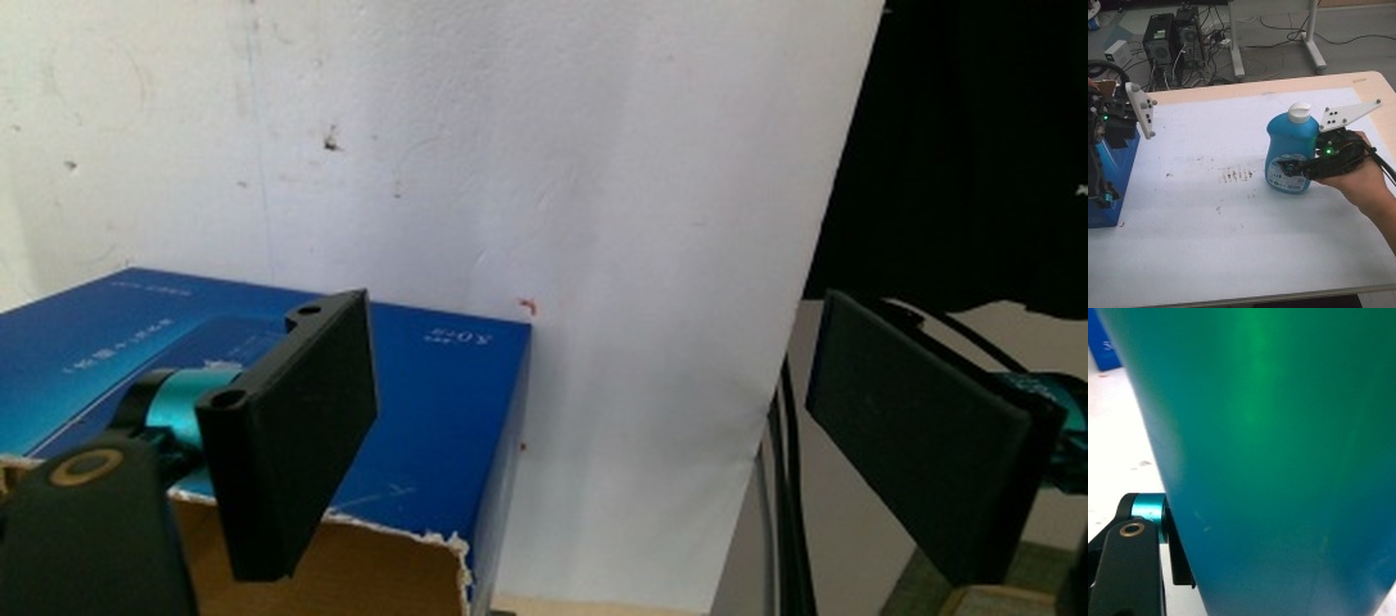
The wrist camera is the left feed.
Input: Please determine how far apart pixel (890, 461) and the box at (114, 337) are.
A) 299 mm
B) 143 mm
Output: A) 299 mm
Input: What is the depth separation between pixel (577, 58) and pixel (858, 540), the farther of the two?
A) 958 mm
B) 483 mm
C) 243 mm
Output: A) 958 mm
Input: quick check: pixel (912, 276) or pixel (576, 293) closer to cam?
A) pixel (912, 276)
B) pixel (576, 293)
Output: B) pixel (576, 293)
Input: Find the distance between pixel (576, 293) and pixel (858, 540).
A) 1251 mm
B) 633 mm
Output: A) 1251 mm
Input: Estimate how far pixel (577, 58) lies from pixel (258, 254) in the physical scene.
A) 114 mm
B) 62 mm
C) 211 mm
Output: C) 211 mm
Input: Camera distance of the box at (114, 337)?
A) 72 mm
B) 134 mm
C) 469 mm
D) 251 mm
Output: D) 251 mm
